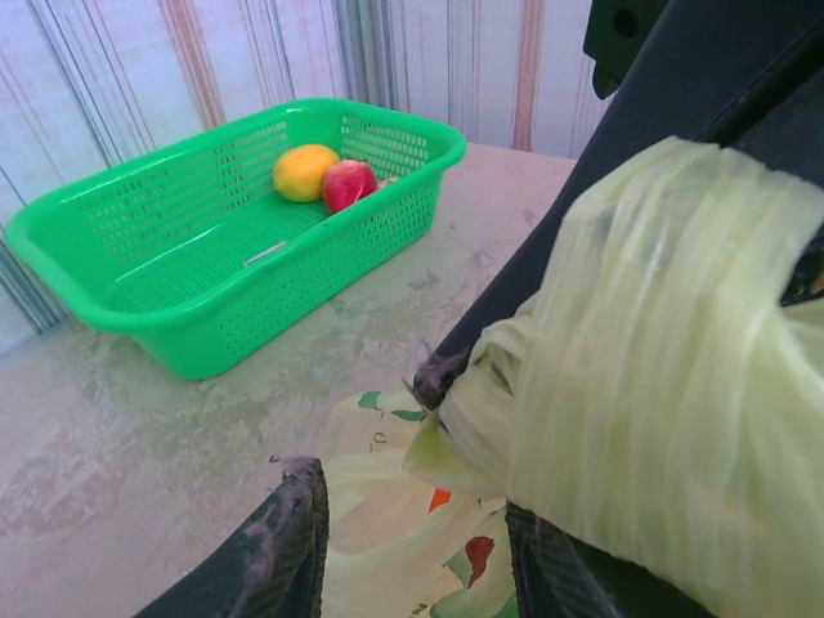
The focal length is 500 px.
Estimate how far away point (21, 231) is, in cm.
40.7
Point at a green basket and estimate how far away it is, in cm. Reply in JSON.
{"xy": [173, 250], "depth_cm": 53.7}
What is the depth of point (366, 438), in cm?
33.9
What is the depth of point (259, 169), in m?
0.59
